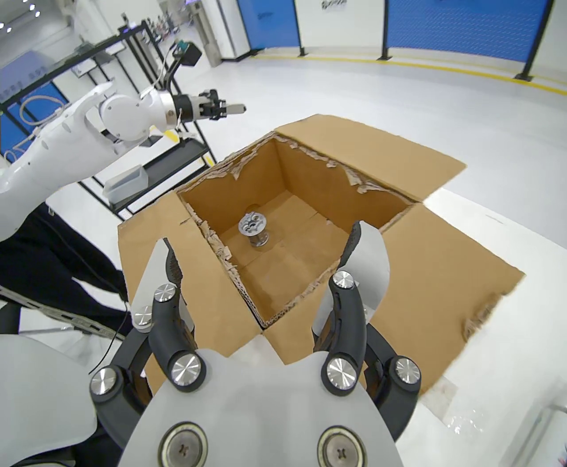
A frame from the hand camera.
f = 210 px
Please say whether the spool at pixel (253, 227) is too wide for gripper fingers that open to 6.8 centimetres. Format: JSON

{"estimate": false}

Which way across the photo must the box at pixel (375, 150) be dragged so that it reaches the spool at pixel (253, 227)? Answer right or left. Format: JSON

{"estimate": "left"}

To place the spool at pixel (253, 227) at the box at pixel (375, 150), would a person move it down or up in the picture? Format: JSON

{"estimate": "up"}

